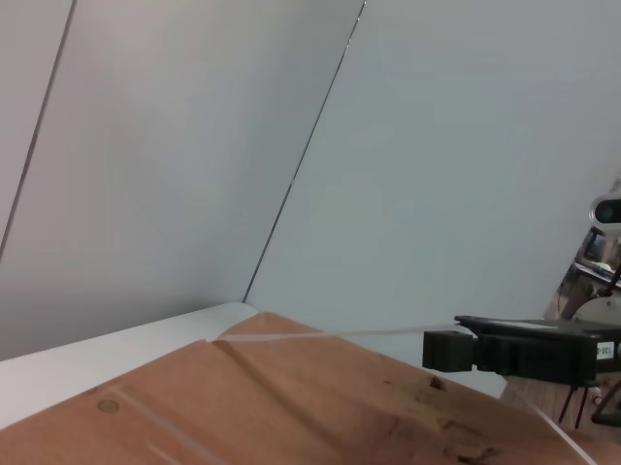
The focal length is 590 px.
1. closer one? point (335, 81) / point (136, 73)
Tell me briefly.
Between point (335, 81) and point (136, 73), the lens is nearest to point (136, 73).
2. How far does the camera sit from point (495, 112)? No need to be exact. Tell me briefly.
The depth of point (495, 112) is 764 millimeters.
3. Estimate depth: point (355, 246). No need to be exact. Tell me briefly.
In this image, the depth of point (355, 246) is roughly 870 millimeters.
4. Give me the depth of point (337, 100). No need to be exact. Tell me briefly.
The z-distance from the camera to point (337, 100) is 879 millimeters.
